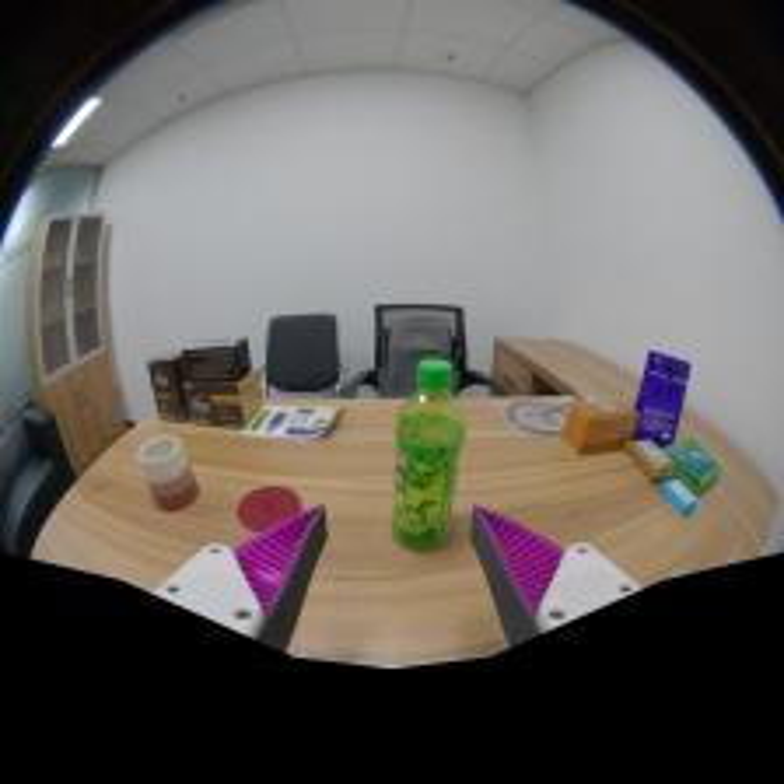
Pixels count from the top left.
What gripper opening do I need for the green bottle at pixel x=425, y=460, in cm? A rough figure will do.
5 cm
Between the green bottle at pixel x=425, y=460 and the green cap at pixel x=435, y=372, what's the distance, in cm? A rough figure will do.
7 cm
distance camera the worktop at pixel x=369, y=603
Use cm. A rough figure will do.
23 cm
